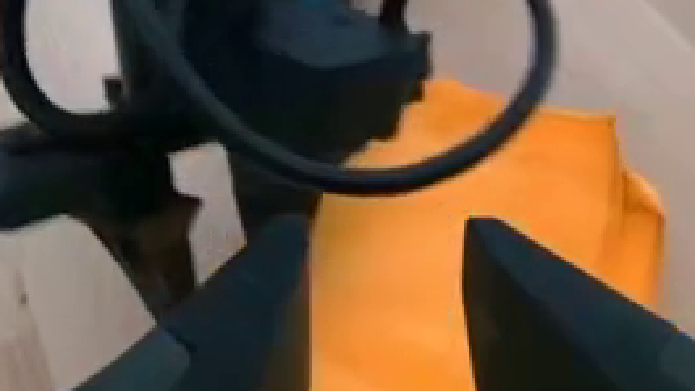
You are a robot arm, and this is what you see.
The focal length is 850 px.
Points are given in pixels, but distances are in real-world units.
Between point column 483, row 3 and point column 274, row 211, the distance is 217 millimeters.
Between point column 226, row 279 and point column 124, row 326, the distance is 271 millimeters.
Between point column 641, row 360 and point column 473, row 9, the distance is 437 millimeters.
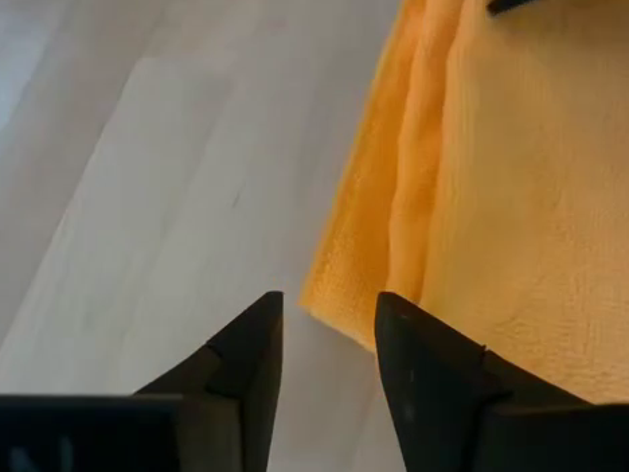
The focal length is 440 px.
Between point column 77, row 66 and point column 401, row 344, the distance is 195 millimeters.
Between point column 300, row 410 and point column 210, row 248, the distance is 68 millimeters.
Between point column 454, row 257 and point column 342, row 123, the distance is 73 millimeters.
